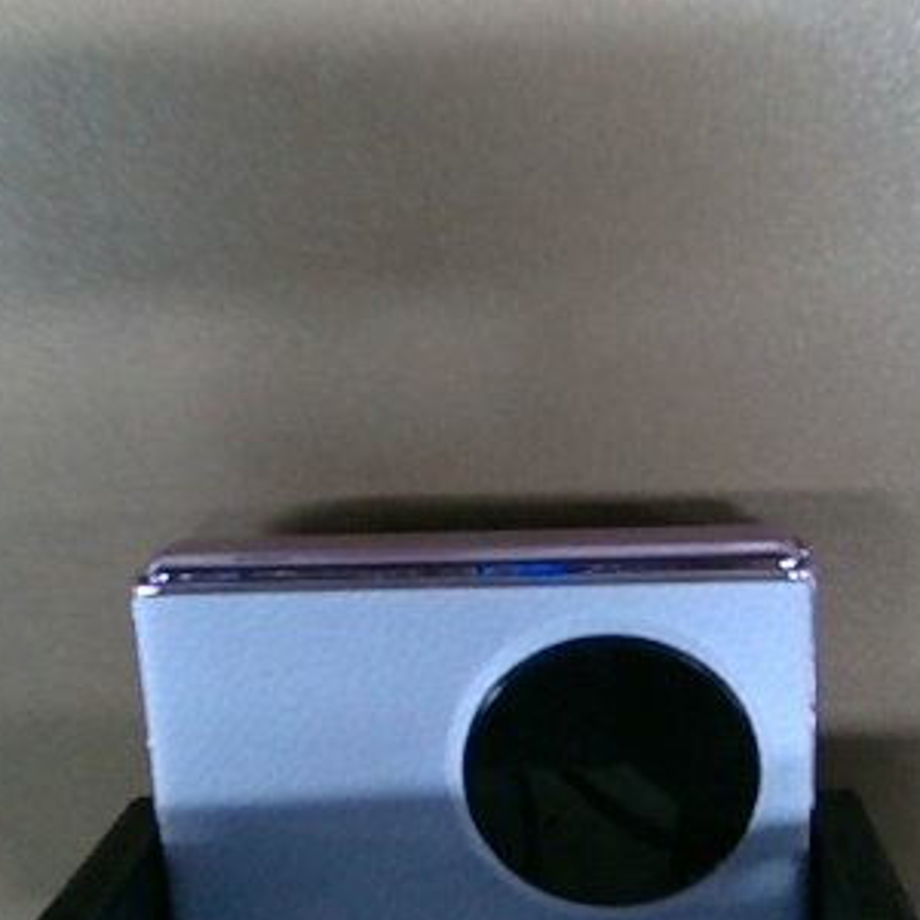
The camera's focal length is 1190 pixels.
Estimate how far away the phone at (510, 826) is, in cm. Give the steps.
True span ≈ 7.2 cm
Edges: (161, 826), (808, 826)
Span in the image = 808 - 161 = 647 px
Depth = focal length × true span / span in the image = 1190 × 7.2 / 647 = 13.2 cm
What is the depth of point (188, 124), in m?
0.139
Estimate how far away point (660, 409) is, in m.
0.143
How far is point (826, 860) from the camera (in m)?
0.133
